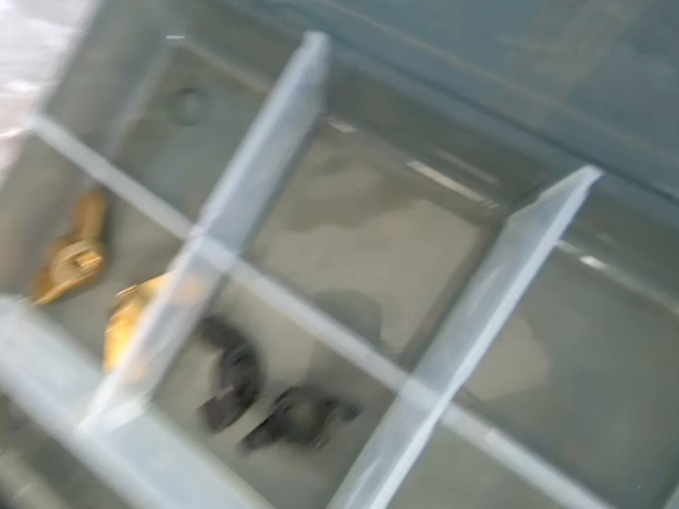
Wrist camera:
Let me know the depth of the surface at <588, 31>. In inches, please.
The camera is 8.2 inches from the surface at <588, 31>.
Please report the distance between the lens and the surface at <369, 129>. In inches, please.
Looks like 7.9 inches.
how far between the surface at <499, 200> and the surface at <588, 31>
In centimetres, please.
Close to 6.1 centimetres.
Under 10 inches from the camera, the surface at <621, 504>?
yep
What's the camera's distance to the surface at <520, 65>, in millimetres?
It's roughly 206 millimetres from the lens.
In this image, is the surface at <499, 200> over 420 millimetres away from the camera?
nope
